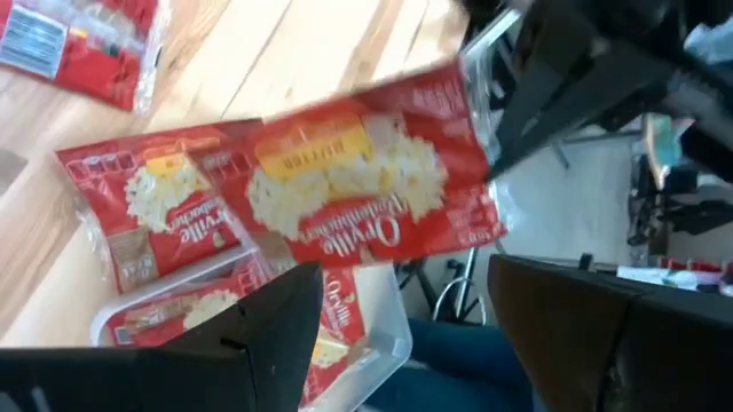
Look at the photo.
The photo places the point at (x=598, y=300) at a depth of 0.06 m.
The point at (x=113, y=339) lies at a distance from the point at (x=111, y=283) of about 0.04 m.
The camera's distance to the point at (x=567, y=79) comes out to 0.17 m.
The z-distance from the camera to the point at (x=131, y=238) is 0.27 m.
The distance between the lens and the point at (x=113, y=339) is 0.27 m.
